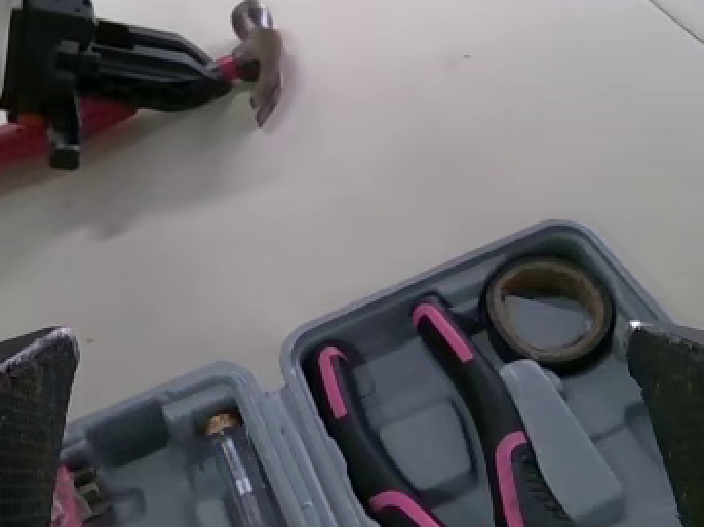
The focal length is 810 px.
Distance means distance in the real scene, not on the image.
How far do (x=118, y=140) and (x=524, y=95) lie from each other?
0.608 feet

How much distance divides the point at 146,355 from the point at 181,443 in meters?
0.04

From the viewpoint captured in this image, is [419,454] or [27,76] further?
[27,76]

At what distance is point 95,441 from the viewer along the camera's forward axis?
0.866ft

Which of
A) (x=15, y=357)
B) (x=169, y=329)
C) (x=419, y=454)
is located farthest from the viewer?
(x=169, y=329)

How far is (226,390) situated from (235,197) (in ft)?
0.34

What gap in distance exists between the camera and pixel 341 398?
262mm

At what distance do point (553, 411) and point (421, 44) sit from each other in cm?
20.2

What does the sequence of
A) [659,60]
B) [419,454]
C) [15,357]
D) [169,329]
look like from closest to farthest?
[15,357]
[419,454]
[169,329]
[659,60]

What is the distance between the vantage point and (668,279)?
0.29 metres

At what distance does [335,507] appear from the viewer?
0.24m

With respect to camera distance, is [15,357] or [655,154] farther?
[655,154]

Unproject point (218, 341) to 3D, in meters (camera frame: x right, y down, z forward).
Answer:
(-0.050, 0.029, 0.297)

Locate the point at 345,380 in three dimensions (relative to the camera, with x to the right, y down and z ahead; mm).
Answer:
(-3, 39, 267)

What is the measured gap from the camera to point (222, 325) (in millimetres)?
302

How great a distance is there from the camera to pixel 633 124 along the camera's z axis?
33.9 cm

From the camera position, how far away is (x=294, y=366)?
0.27 metres

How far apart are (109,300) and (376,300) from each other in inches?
4.38

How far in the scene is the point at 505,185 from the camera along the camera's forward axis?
0.33 meters

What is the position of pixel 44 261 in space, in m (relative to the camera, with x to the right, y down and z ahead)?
(-0.131, -0.001, 0.333)

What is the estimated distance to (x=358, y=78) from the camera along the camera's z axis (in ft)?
1.24

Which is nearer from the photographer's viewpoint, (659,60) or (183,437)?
(183,437)

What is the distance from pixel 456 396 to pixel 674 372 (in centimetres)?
17.6
